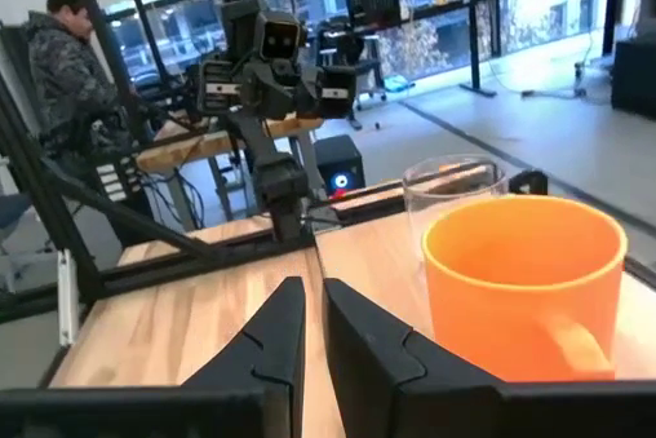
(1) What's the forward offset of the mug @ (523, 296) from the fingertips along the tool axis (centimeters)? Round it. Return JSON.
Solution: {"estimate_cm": 5}
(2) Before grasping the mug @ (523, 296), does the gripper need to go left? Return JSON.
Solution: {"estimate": false}
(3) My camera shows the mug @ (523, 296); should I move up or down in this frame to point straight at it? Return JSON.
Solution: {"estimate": "down"}
